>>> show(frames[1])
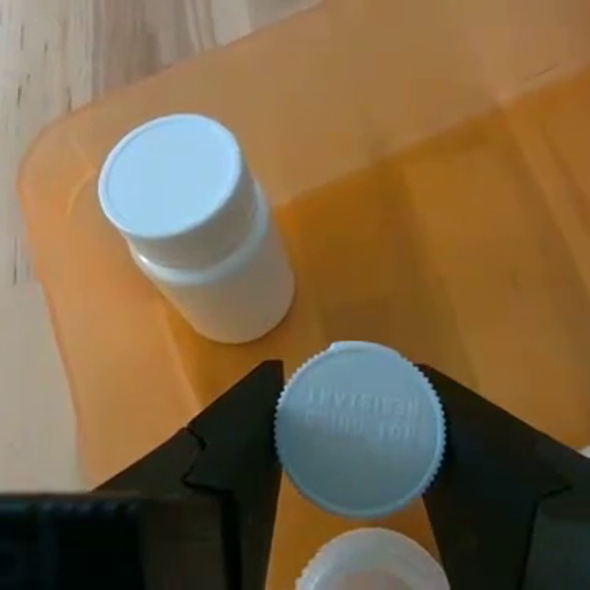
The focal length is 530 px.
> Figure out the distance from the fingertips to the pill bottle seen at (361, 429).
about 1.1 inches
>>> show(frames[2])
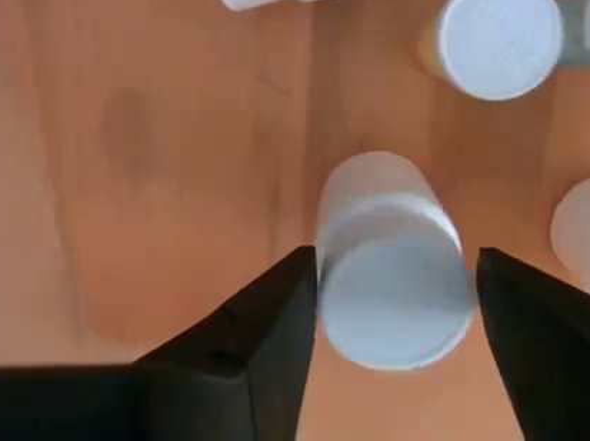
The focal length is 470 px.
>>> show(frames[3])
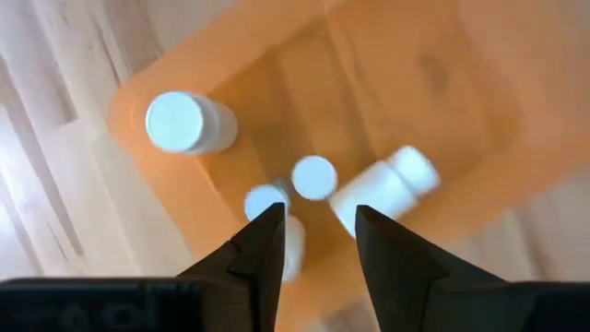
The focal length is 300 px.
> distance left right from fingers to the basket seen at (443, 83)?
right: 3.9 inches
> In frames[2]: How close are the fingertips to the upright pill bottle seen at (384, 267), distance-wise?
about 0.7 inches
